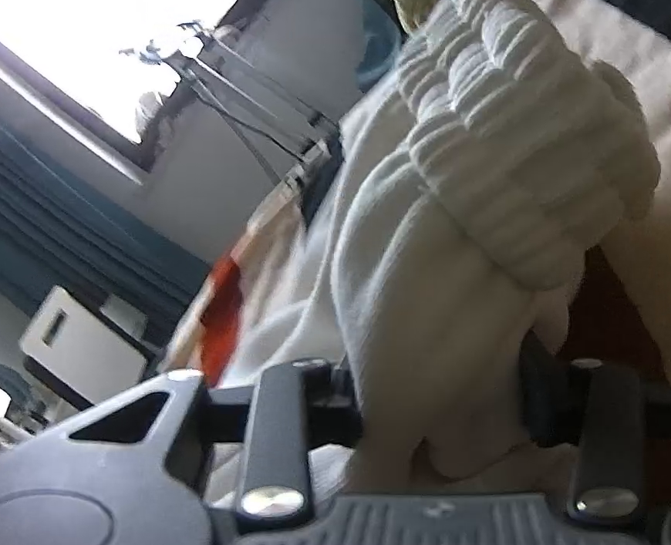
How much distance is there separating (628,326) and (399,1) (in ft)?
4.133

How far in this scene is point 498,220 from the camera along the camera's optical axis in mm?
101

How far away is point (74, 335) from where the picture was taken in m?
1.584

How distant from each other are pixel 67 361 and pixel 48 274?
792 millimetres

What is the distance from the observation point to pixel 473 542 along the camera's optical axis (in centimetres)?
5.5

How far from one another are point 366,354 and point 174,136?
6.638 ft

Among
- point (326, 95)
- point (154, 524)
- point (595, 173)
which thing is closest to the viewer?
point (154, 524)

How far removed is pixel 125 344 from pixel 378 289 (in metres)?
1.772

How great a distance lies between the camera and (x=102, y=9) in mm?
1860

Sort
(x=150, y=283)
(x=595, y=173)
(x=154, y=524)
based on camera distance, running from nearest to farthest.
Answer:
(x=154, y=524) → (x=595, y=173) → (x=150, y=283)

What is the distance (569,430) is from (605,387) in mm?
12

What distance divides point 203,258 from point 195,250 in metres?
0.047

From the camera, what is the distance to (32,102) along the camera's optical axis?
6.226ft

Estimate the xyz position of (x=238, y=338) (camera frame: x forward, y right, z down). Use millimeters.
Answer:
(700, -120, 82)

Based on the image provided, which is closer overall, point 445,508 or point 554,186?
point 445,508

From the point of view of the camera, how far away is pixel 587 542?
0.052 m

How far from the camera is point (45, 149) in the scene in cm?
198.9

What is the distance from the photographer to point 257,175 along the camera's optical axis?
79.92 inches

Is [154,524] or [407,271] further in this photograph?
[407,271]

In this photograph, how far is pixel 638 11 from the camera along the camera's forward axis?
0.345 m

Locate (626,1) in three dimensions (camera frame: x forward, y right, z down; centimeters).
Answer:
(36.5, 21.8, -20.7)

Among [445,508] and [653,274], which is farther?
[653,274]

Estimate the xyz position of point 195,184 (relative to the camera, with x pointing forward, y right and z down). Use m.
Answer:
(2.065, -0.520, -0.310)
